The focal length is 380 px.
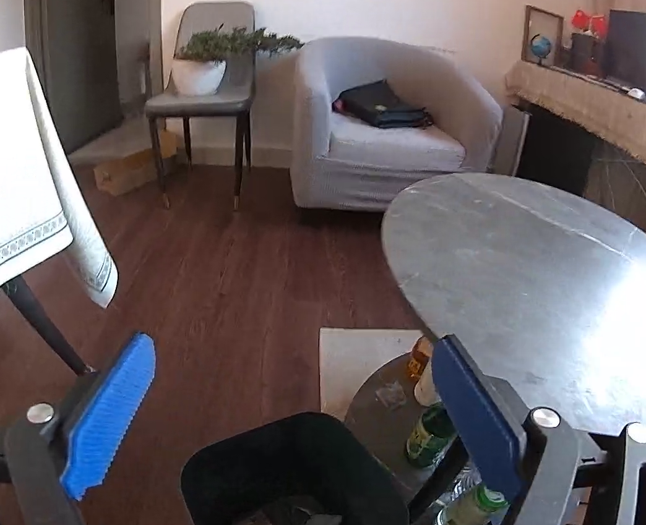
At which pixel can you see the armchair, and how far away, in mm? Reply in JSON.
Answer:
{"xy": [386, 148], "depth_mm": 1167}

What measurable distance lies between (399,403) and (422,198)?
0.386 m

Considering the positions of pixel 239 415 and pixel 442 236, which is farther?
pixel 239 415

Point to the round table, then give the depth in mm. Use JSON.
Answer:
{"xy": [541, 268], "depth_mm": 353}

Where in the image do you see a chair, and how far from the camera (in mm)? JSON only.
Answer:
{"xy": [236, 105], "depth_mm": 1231}

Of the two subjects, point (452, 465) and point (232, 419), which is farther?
point (232, 419)

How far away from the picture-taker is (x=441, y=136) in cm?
128.6

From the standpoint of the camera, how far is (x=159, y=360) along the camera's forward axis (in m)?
0.834

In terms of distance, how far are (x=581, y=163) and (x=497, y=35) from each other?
74.9 cm

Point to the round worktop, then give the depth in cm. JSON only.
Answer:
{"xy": [554, 305], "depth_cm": 30.5}

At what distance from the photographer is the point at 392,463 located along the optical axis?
553 mm

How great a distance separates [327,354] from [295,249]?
461 mm

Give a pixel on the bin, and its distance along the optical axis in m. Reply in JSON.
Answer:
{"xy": [294, 503], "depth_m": 0.588}

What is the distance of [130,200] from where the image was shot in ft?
4.859

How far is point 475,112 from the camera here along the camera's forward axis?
1.146 meters

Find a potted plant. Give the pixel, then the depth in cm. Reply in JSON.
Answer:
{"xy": [207, 61], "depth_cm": 120.5}

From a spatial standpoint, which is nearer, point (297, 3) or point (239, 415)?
point (239, 415)

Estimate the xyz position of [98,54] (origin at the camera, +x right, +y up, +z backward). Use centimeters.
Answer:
(-151.2, 140.2, -196.5)

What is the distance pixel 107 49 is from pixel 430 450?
9.442ft

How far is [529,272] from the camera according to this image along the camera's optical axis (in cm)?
34.7

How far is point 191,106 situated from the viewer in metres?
1.214

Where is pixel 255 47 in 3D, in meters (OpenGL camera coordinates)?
(-0.259, 0.856, -1.326)

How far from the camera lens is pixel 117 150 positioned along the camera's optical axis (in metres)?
1.964
